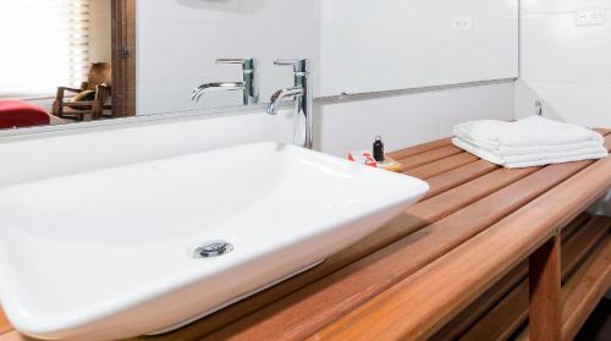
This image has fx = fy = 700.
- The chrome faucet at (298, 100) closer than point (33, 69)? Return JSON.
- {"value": false}
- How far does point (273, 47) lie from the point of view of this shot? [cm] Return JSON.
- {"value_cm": 217.7}
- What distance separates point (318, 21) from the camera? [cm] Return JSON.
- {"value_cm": 233.7}
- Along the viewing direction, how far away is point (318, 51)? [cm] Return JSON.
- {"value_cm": 235.3}
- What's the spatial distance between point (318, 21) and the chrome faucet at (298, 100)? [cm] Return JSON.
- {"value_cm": 32.7}
